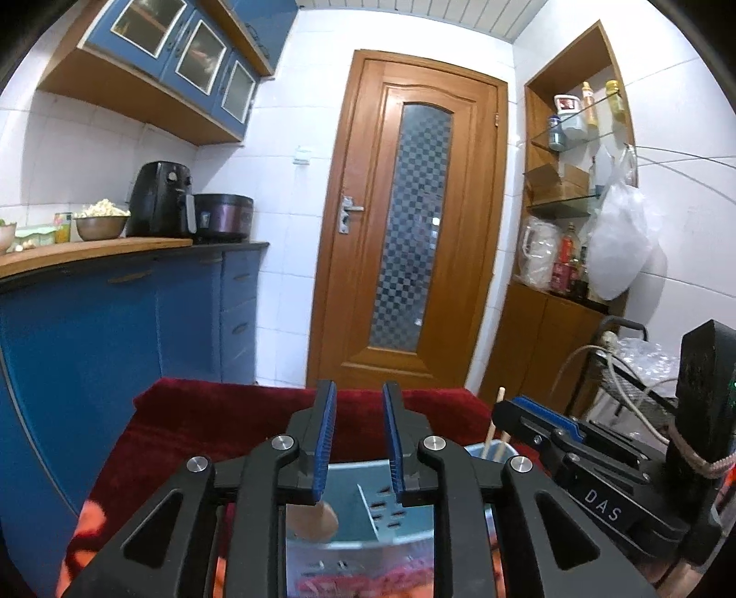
- farther from viewpoint the point at <557, 455> vs the point at <305, 330>: The point at <305, 330>
- the point at <224, 117> depth (from camera): 93.4 cm
- the point at <362, 80> → the point at <557, 455> length: 162.3 cm
- depth diff the point at <492, 215> - the point at <581, 210>: 47.2 cm
- measured depth of the point at <184, 208>: 79.5 cm
